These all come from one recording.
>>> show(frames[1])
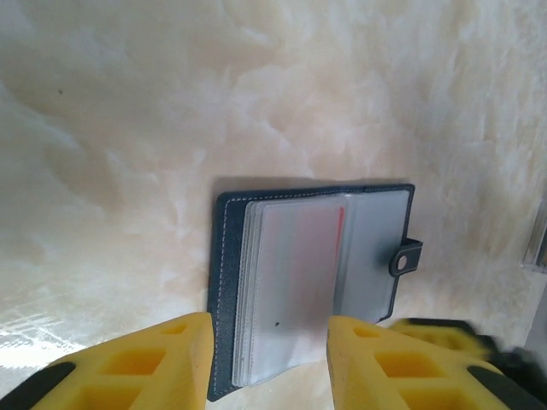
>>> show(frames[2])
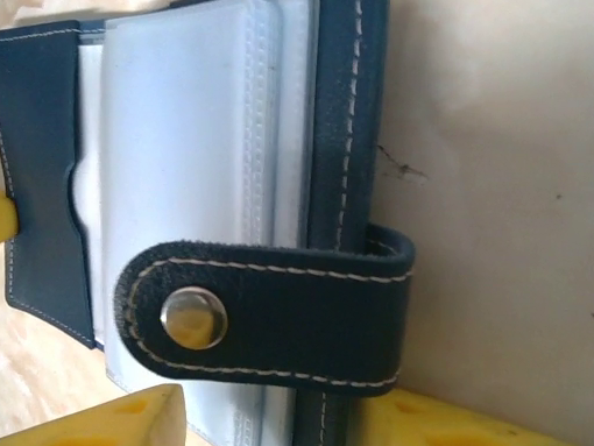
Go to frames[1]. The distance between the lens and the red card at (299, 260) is 17.6 centimeters.
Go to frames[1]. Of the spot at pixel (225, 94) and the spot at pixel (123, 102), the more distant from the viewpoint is the spot at pixel (225, 94).
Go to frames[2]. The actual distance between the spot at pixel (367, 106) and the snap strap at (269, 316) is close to 3.7 centimeters.
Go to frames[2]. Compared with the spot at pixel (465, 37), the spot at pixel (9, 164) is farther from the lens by 8.8 centimeters.
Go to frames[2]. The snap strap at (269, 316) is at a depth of 6.5 centimeters.
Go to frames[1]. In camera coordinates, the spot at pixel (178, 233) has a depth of 13.9 centimeters.
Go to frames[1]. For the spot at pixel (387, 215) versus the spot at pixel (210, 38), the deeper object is the spot at pixel (387, 215).
